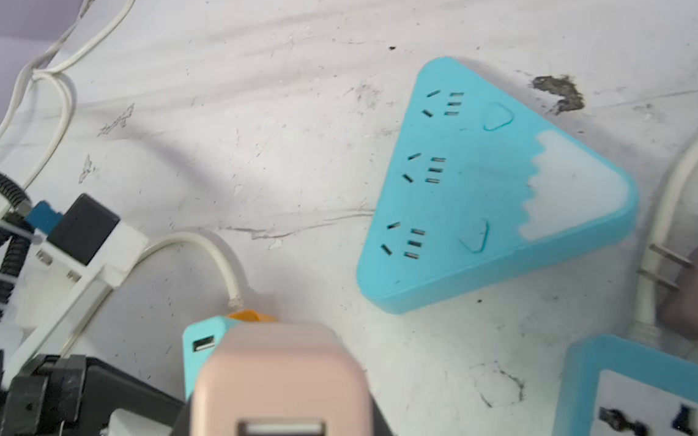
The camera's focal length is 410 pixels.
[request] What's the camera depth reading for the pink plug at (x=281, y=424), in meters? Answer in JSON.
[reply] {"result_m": 0.059}
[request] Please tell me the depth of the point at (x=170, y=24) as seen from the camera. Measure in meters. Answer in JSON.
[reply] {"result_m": 0.404}
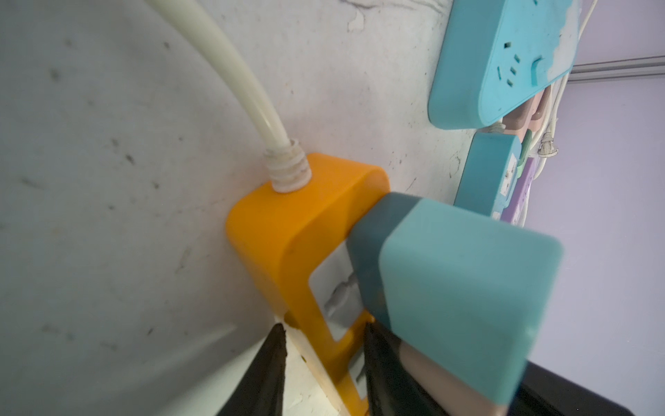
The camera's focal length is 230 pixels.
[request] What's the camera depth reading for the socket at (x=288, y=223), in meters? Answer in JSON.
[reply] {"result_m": 0.062}
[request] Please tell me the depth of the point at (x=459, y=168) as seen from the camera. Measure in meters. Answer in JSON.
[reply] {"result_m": 0.212}
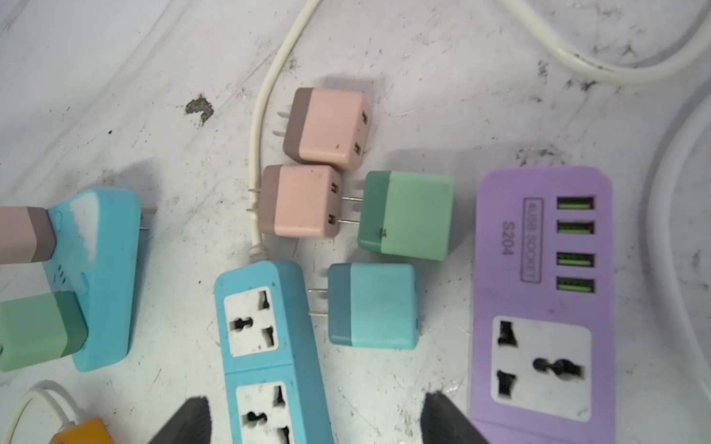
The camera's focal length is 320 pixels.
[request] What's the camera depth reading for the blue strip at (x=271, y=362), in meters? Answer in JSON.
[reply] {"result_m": 0.176}
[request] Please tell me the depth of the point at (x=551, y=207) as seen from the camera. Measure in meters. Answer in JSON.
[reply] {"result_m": 0.150}
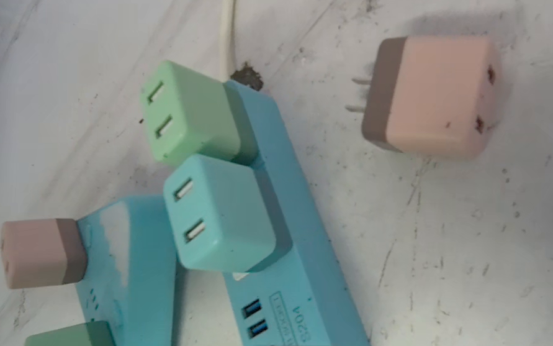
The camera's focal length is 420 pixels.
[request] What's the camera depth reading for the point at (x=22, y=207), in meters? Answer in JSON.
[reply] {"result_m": 0.489}
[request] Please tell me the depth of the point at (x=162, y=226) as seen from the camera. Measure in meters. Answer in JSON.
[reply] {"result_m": 0.253}
